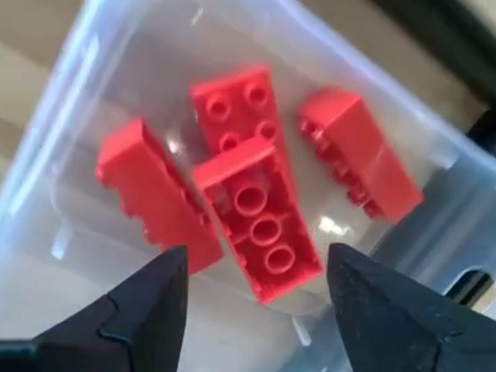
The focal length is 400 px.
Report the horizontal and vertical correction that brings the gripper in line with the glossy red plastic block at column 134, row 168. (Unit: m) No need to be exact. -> You'd go 0.05 m left and 0.01 m up.
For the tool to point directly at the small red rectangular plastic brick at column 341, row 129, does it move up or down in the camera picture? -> Direction: up.
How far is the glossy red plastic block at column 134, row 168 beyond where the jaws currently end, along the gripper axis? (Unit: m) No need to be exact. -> Looks like 0.05 m.
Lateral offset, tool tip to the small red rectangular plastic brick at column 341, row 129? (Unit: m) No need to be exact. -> It's 0.04 m right.
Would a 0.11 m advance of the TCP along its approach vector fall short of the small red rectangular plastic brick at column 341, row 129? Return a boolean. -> False
